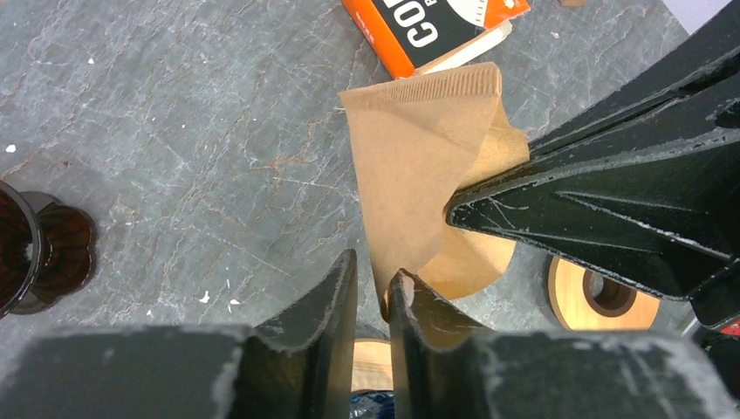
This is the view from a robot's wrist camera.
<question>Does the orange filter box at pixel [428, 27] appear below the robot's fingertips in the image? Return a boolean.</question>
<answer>False</answer>
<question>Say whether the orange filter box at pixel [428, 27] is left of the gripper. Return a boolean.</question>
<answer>False</answer>
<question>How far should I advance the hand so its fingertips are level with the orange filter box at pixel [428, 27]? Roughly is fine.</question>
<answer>10 inches</answer>
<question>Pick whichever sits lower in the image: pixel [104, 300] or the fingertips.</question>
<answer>Pixel [104, 300]</answer>
